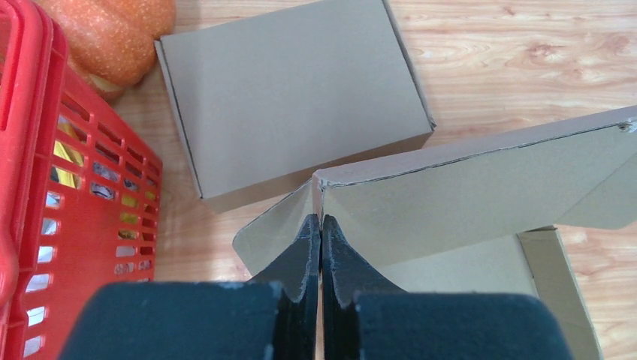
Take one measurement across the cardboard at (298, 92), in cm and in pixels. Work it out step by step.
Actual span ≈ 26.0 cm
Edges: (178, 128), (409, 60)
Apparent span = √((409 − 178)² + (128 − 60)²) = 241 px
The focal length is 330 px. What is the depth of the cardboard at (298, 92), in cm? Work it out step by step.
Depth = focal length × actual span ÷ apparent span = 330 × 26.0 ÷ 241 = 35.6 cm
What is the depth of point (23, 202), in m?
0.150
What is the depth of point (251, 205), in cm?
38.7
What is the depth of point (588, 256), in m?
0.407
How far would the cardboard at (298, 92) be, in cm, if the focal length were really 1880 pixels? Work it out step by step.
Depth = focal length × actual span ÷ apparent span = 1880 × 26.0 ÷ 241 = 202.8 cm
